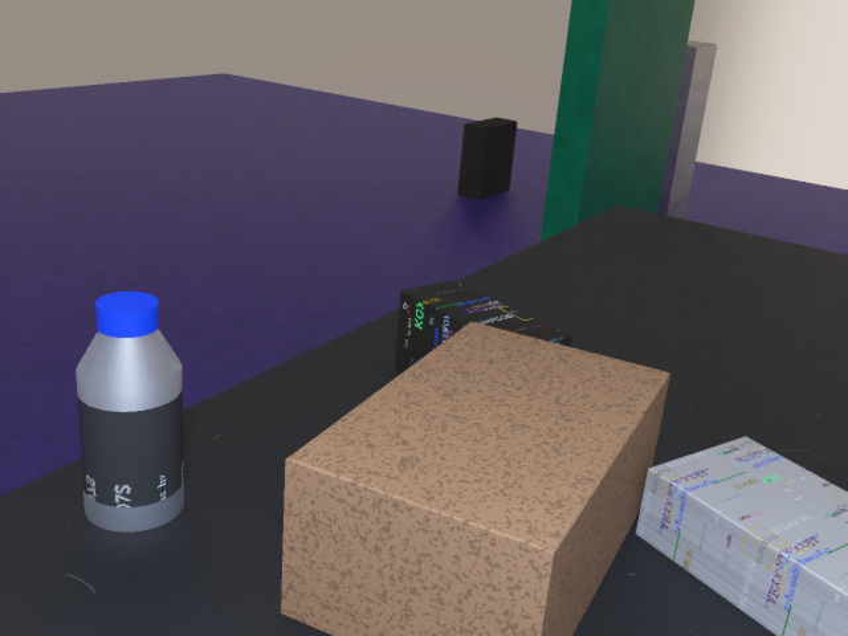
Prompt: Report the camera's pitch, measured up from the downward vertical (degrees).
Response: 68 deg

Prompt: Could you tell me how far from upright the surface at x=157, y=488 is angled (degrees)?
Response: 0 deg

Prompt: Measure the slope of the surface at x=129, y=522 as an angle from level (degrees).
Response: 90 deg

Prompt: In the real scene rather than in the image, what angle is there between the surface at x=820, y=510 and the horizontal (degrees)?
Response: 0 deg

